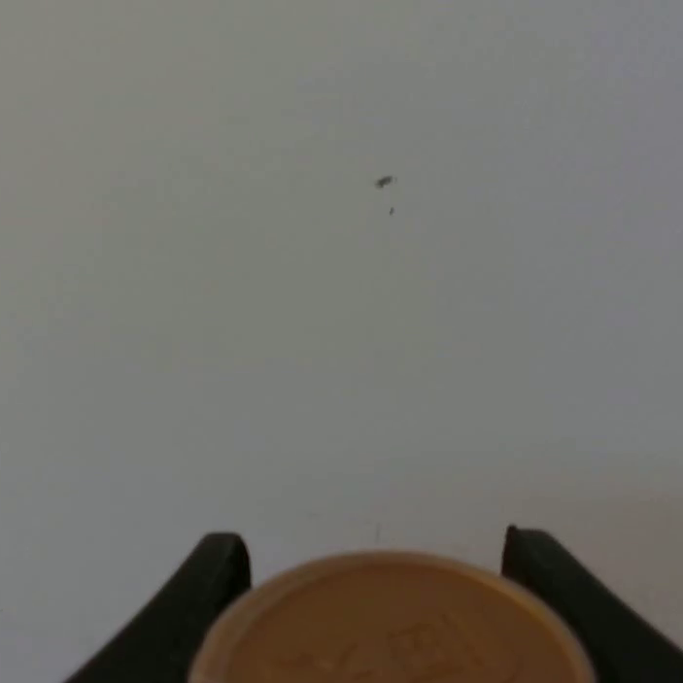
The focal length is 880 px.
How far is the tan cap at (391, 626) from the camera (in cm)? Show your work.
True size ≈ 3.5 cm
Opposite edges: (214, 626), (565, 626)
Apparent size = 565 − 214 = 351 px
Distance from the camera = focal length × true size ÷ apparent size = 880 × 3.5 ÷ 351 = 8.8 cm
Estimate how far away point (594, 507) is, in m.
0.26
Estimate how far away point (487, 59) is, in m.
0.21
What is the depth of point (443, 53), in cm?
21.3
